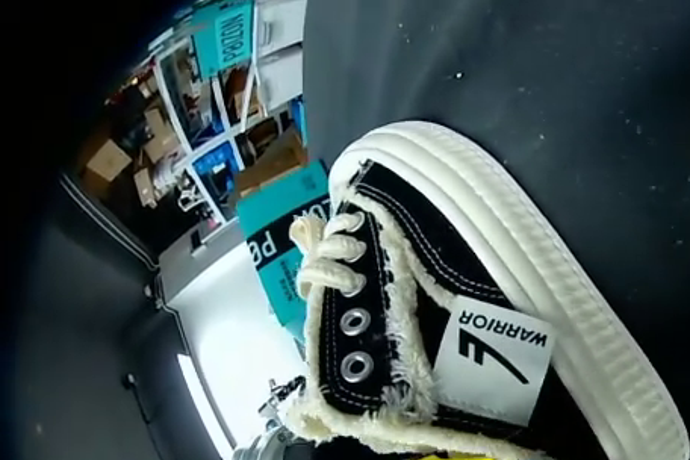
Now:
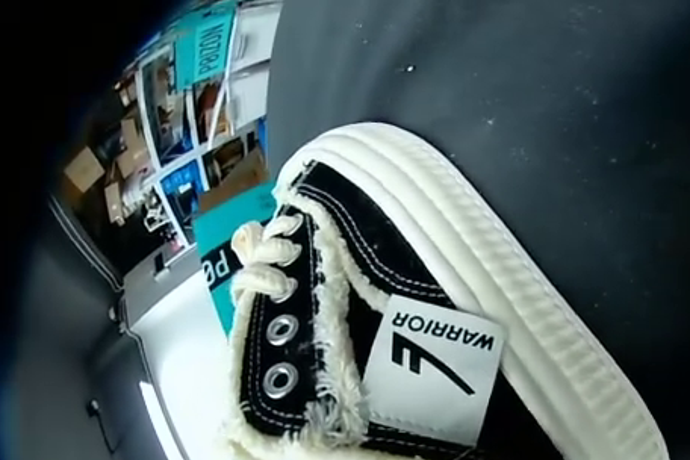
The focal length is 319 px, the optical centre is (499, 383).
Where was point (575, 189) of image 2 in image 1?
[619, 208]
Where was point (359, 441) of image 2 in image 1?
[429, 419]
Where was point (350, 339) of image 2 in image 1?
[420, 332]
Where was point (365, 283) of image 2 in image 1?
[431, 282]
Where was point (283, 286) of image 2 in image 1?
[352, 282]
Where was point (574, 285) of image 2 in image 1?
[615, 289]
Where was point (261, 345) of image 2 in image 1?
[335, 335]
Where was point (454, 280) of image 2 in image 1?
[510, 281]
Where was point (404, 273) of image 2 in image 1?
[468, 275]
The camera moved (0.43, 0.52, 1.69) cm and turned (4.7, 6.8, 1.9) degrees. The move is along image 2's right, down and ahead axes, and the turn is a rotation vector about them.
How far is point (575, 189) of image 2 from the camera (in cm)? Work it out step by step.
Match in image 1: (619, 208)
Lens distortion: too large to triangulate
Depth ≈ 7.6 cm
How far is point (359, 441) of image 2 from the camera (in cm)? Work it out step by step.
Match in image 1: (429, 419)
Lens distortion: too large to triangulate
Depth ≈ 7.7 cm
